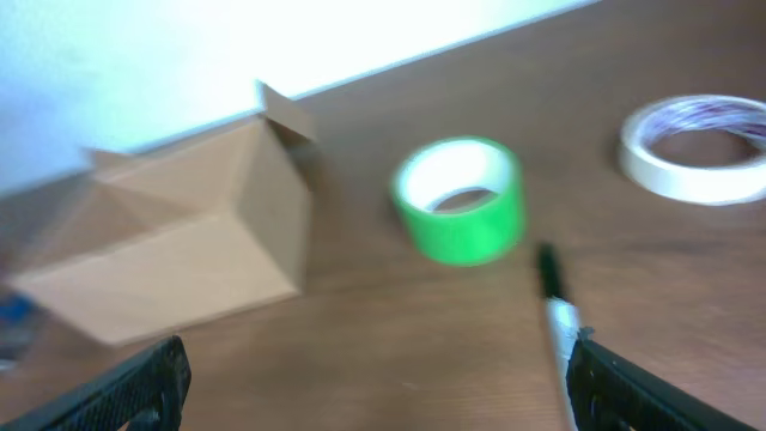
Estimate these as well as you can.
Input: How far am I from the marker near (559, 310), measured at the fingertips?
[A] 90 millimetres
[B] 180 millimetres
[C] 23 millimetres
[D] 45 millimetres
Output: [B]
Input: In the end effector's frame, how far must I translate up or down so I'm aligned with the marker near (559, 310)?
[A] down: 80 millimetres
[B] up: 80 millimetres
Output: [A]
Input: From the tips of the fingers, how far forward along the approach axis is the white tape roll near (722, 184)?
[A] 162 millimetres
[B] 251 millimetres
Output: [A]
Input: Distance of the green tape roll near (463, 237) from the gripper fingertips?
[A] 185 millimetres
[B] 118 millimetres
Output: [A]
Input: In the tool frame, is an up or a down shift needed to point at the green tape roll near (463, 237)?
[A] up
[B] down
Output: [B]
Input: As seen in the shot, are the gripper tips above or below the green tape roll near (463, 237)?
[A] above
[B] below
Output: [B]
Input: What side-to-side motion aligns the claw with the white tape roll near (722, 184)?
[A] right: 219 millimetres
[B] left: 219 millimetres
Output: [A]
